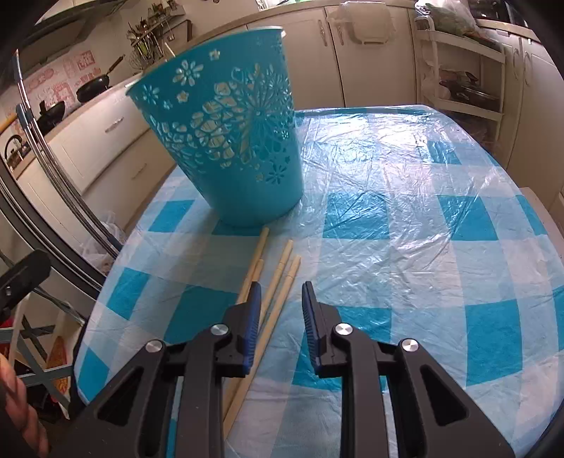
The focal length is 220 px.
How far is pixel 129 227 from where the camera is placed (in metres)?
1.025

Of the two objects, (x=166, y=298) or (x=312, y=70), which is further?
(x=312, y=70)

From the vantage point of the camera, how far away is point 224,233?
20.7cm

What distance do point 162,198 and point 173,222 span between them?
0.079 m

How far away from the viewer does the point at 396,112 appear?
286 mm

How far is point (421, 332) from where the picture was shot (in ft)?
0.342

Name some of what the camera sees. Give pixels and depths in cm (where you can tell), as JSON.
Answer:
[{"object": "teal cut-out basket", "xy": [229, 141], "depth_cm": 13.1}, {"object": "wire rack", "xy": [470, 107]}]

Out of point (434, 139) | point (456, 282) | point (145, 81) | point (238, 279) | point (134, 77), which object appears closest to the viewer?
point (145, 81)

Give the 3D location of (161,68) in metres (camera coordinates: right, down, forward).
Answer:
(-0.069, -0.096, 0.081)

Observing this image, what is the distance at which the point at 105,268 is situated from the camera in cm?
54.9

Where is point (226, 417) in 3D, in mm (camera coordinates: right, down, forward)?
(-34, 113, 96)

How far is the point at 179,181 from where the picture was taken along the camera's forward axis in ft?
1.005

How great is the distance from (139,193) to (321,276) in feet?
4.256

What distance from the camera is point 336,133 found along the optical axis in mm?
280

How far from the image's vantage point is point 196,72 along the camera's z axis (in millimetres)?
89

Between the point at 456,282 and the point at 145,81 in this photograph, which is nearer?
the point at 145,81

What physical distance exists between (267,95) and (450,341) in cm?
19.8

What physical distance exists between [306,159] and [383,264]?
6.56 inches
